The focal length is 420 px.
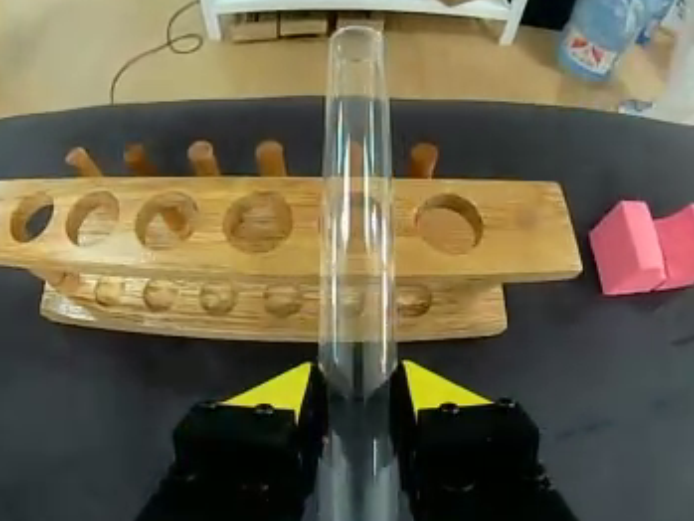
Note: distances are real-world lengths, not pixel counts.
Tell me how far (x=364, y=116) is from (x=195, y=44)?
1.59m

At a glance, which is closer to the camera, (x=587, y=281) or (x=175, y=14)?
(x=587, y=281)

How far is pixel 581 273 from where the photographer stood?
214 millimetres

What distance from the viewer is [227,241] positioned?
0.12 meters

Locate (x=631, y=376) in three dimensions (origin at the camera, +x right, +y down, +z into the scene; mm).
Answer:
(157, 70, 191)

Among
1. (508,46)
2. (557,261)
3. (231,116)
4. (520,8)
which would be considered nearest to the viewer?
(557,261)

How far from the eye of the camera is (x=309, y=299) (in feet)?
0.62

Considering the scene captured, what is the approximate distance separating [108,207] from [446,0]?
58.30 inches

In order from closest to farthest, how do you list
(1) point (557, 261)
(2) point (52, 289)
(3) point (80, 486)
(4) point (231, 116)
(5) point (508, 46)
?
(1) point (557, 261)
(3) point (80, 486)
(2) point (52, 289)
(4) point (231, 116)
(5) point (508, 46)

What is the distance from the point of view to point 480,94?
1.29 m

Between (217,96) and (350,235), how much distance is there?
1.35 m

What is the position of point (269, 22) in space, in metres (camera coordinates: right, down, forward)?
(-0.300, -0.869, 1.359)

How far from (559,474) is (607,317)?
0.09 meters

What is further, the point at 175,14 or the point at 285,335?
the point at 175,14

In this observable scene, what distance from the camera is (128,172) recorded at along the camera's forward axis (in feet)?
0.76

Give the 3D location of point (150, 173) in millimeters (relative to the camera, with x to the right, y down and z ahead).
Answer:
(-83, -34, 160)

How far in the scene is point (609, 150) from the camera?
0.835 ft

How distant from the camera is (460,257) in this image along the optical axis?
4.89 inches

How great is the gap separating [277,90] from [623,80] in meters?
1.42

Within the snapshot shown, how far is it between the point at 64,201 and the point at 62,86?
67.37 inches

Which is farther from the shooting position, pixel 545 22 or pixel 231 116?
pixel 545 22

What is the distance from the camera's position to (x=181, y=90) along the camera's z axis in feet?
4.21

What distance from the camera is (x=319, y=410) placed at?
0.332ft
